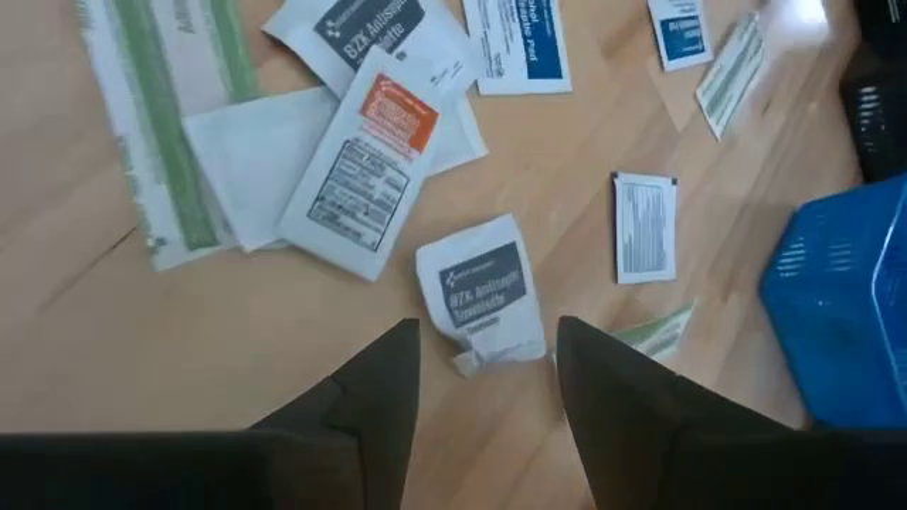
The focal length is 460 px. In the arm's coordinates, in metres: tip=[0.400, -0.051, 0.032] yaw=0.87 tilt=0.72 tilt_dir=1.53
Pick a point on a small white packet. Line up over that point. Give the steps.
Small white packet: pixel (482, 301)
Spot straight below the gripper: (408, 322)
Error right in the picture ≈ 0.026 m
Error up in the picture ≈ 0.006 m
Picture right, in the arm's axes = (cos(yaw), sin(yaw)) = (cos(0.87), sin(0.87)) = (0.645, 0.764)
Picture up, in the arm's axes = (-sin(yaw), cos(yaw)) = (-0.764, 0.645)
Move = error right × picture right + error up × picture up = 0.026 × (0.645, 0.764) + 0.006 × (-0.764, 0.645) = (0.012, 0.024) m
New position = tip + move = (0.400, -0.051) + (0.012, 0.024) = (0.412, -0.027) m
Distance to move = √(0.012² + 0.024²) = 0.027 m
Lined up before the move (within 0.02 m)? 0.027 ≥ 0.02, so no
